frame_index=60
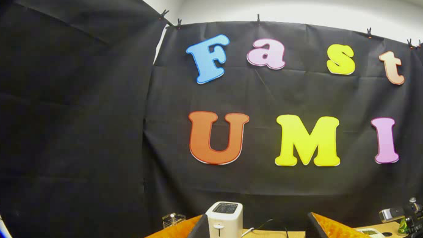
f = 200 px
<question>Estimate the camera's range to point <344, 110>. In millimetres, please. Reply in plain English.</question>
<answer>The depth is 861 mm.</answer>
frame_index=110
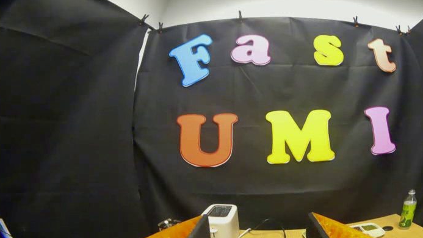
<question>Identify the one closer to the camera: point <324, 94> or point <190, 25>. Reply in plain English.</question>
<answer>That would be point <324, 94>.</answer>
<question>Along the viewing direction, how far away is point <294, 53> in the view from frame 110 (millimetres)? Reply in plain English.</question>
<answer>Depth: 1012 mm.</answer>
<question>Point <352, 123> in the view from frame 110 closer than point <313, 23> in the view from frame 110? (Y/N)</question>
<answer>Y</answer>
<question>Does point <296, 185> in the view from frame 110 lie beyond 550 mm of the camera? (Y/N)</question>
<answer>Y</answer>
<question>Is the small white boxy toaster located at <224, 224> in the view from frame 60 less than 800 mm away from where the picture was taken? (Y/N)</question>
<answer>Y</answer>
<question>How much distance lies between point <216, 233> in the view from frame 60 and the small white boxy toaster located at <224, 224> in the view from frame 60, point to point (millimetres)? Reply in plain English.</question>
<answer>Close to 54 mm.</answer>
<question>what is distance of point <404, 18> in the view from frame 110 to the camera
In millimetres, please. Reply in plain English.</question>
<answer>The camera is 820 mm from point <404, 18> in the view from frame 110.</answer>
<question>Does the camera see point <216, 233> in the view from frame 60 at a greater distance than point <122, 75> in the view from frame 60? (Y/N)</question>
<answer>N</answer>
